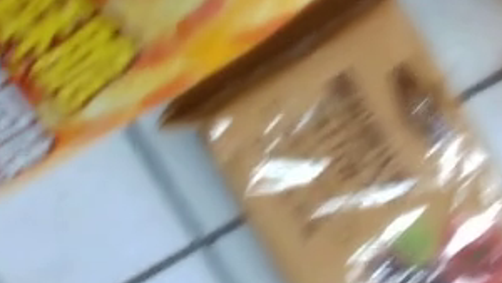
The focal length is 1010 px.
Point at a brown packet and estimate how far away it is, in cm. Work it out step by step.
Location: (360, 173)
Edges: (287, 281), (481, 147)
Size in pixels = √((481 − 287)² + (281 − 147)²) = 236 px
Real size ≈ 5.2 cm
Distance = focal length × real size / size in pixels = 1010 × 5.2 / 236 = 22.3 cm
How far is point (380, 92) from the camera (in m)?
0.221
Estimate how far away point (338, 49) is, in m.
0.217
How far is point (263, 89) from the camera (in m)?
0.219
